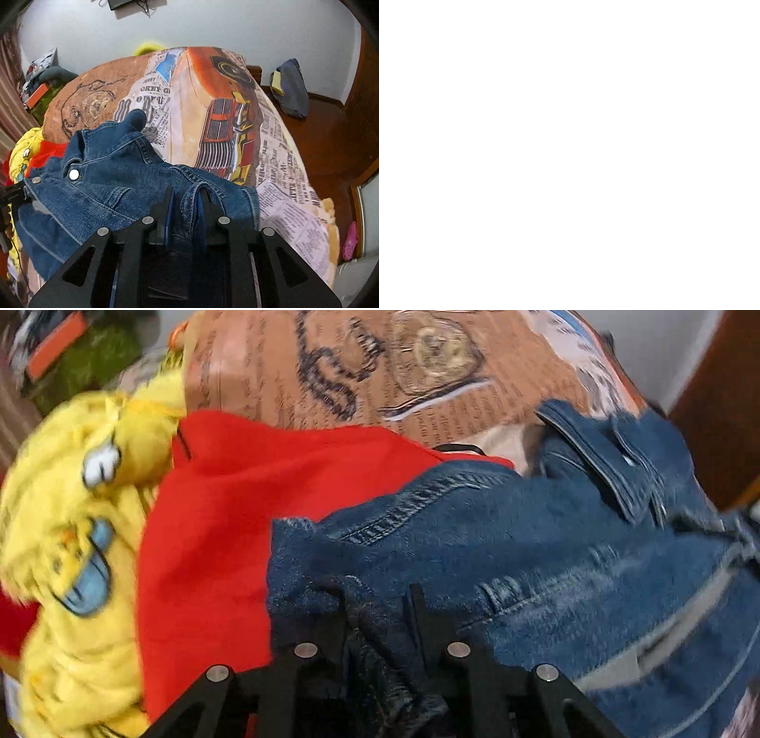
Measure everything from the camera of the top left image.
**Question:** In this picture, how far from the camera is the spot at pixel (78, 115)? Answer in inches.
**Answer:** Around 14.2 inches.

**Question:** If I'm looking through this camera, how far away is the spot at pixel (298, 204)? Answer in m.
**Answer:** Around 0.140 meters.

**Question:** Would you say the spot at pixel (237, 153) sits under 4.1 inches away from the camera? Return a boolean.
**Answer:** false

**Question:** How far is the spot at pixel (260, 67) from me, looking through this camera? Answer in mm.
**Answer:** Somewhere near 454 millimeters.

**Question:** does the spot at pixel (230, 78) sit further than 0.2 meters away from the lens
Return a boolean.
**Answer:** true

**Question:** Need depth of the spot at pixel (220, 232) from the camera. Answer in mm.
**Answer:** Maybe 70 millimeters.

